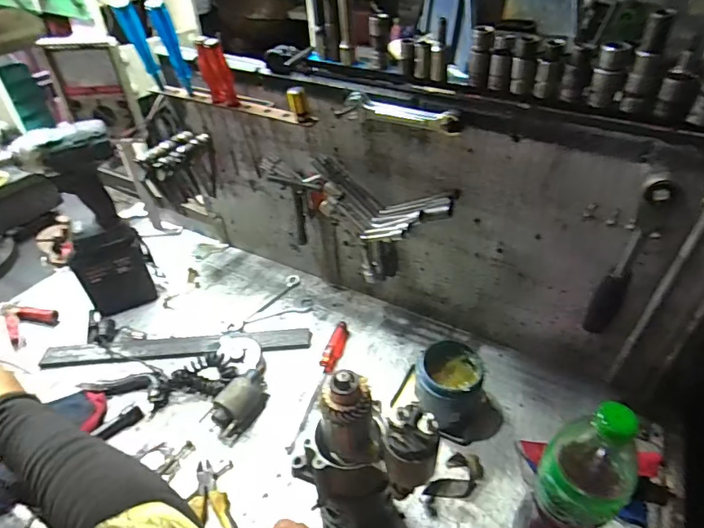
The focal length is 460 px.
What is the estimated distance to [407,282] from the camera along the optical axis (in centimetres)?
81.5

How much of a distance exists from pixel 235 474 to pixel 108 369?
0.322m

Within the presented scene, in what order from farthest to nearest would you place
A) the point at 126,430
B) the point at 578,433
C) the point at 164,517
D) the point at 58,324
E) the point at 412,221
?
the point at 58,324
the point at 126,430
the point at 412,221
the point at 578,433
the point at 164,517

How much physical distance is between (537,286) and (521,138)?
0.236 metres

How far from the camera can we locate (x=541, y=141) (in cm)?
53.5

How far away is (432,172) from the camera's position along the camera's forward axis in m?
0.646

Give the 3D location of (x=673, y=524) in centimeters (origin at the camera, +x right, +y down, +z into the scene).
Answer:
(40.3, 32.6, 55.2)

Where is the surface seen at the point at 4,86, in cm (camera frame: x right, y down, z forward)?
(-124.5, -63.7, 171.1)

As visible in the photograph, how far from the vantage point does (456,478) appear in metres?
0.596

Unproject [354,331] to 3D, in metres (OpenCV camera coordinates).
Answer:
(0.005, 0.121, 0.821)

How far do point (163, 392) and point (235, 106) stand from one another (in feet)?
1.507

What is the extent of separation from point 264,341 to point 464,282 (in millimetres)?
355

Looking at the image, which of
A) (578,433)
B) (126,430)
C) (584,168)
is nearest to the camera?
(578,433)

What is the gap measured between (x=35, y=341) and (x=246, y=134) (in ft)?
1.722

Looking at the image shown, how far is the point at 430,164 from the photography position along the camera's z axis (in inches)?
25.18

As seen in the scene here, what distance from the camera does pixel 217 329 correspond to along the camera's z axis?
2.743ft

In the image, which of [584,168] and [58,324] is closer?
[584,168]

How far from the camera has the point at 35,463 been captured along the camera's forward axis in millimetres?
439

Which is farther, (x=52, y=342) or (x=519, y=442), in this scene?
(x=52, y=342)

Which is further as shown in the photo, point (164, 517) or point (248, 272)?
point (248, 272)

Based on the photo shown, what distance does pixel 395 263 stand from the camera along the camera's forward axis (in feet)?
2.586

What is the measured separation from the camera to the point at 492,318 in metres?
0.764

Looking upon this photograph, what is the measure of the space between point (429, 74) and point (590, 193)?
24.6 centimetres
